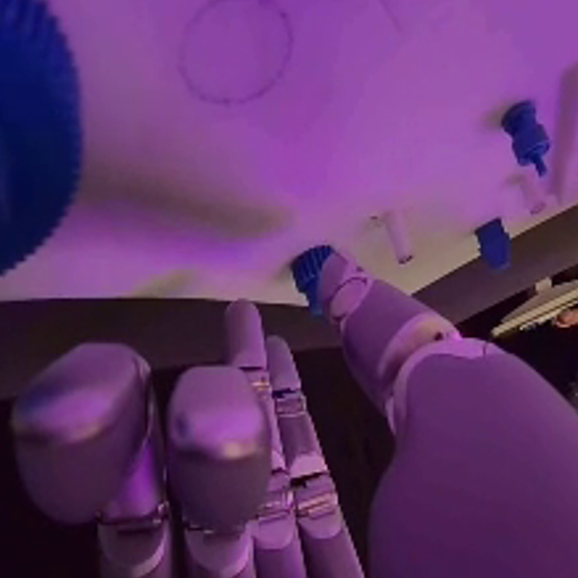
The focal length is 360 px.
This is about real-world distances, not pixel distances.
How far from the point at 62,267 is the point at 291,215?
0.081 metres

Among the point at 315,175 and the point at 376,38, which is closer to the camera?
the point at 376,38

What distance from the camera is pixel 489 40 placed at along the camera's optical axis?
0.273ft

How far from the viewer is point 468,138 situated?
0.124 meters

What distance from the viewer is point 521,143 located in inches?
4.39

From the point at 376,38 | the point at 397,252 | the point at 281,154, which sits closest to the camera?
the point at 376,38

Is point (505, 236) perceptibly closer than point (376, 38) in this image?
No

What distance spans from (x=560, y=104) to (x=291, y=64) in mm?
108

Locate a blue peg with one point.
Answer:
(310,273)

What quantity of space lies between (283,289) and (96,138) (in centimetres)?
13.3

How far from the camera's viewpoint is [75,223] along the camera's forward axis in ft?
0.309

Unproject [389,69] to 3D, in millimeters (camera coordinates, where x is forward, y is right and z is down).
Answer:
(89, 24, -48)

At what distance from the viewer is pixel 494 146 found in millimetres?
132

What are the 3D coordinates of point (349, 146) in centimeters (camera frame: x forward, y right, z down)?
(11.4, 1.8, -3.7)

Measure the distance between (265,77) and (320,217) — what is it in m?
0.070

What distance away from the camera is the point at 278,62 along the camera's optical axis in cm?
7.9

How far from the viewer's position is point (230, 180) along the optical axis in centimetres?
11.0

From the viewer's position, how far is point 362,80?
0.297ft
